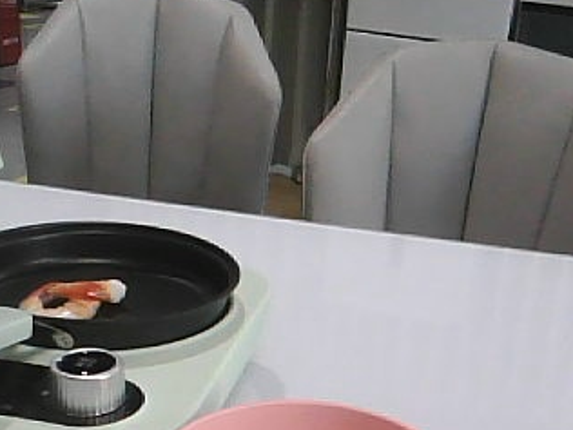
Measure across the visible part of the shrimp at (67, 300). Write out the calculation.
Real span: about 5.5 cm
Opposite edges: (20, 302), (122, 298)
Span in the image = sqrt((122 - 20)^2 + (302 - 298)^2) = 102 px
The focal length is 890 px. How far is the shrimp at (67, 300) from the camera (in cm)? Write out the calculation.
Depth = focal length * real span / span in the image = 890 * 5.5 / 102 = 48.0 cm
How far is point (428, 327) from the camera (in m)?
0.698
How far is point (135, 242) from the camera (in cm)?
58.9
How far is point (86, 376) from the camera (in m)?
0.398
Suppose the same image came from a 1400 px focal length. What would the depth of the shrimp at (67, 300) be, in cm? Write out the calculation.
Depth = focal length * real span / span in the image = 1400 * 5.5 / 102 = 75.5 cm
